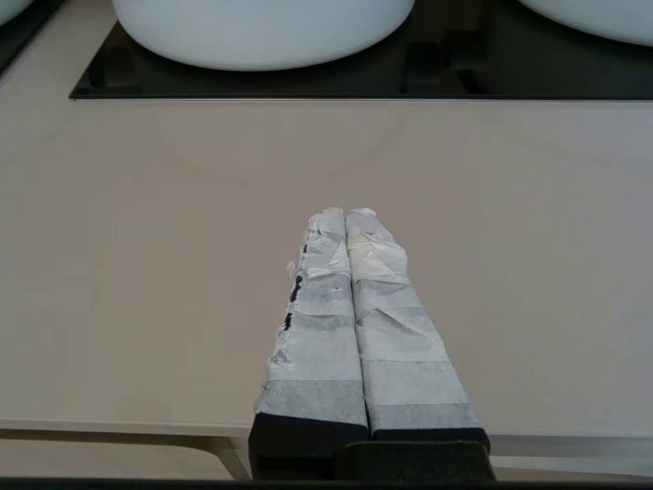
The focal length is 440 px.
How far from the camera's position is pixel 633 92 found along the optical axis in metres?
0.397

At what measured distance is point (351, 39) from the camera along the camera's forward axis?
1.348ft

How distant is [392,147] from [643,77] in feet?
0.821

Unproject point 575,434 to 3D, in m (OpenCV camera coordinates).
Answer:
(0.124, 0.095, 0.223)

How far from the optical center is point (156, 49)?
409mm

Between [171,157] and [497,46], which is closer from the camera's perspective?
[171,157]

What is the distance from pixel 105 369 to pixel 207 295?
70 mm

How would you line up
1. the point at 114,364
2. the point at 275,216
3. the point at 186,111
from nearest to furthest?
the point at 114,364, the point at 275,216, the point at 186,111

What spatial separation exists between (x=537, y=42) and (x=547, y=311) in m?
0.315

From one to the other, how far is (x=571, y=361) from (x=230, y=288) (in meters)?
0.200

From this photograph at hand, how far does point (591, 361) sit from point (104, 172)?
35.1 cm

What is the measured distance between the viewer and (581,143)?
1.175ft

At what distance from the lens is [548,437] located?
8.74 inches

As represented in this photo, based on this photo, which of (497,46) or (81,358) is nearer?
(81,358)

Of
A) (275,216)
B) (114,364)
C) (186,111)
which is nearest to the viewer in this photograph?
(114,364)

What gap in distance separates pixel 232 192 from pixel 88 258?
108mm

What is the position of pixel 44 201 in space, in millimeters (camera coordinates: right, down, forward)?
(-209, -32, 318)

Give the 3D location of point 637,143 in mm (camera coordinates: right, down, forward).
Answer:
(243, -80, 357)

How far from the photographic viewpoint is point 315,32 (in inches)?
15.26

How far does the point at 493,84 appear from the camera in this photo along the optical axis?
408mm

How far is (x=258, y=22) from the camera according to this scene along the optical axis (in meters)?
0.369

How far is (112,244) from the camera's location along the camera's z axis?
0.964 feet

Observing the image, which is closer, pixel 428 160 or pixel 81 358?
pixel 81 358
